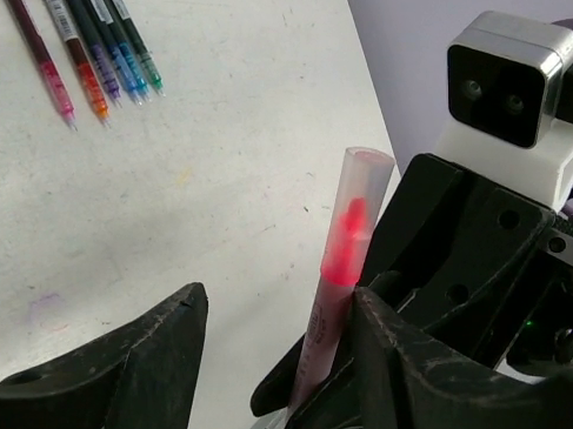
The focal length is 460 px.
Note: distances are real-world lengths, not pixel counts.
Euclidean distance the point at (30, 266) to the point at (345, 228): 24.8 cm.
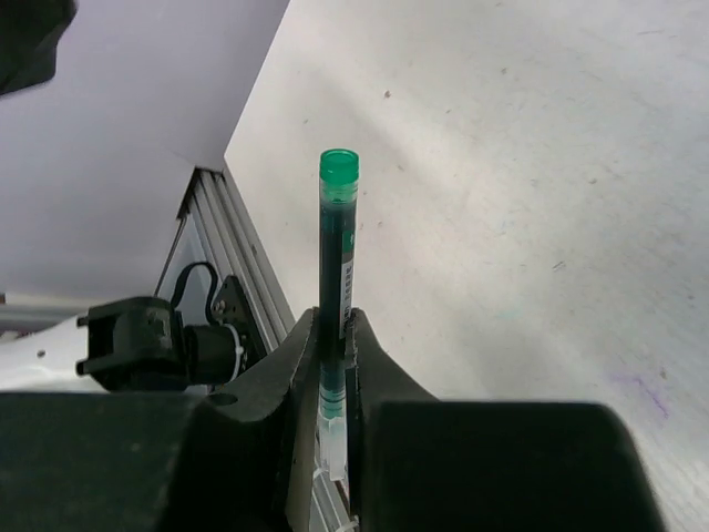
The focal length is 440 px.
Euclidean distance the point at (682, 153) to the point at (247, 233): 43.5 cm.
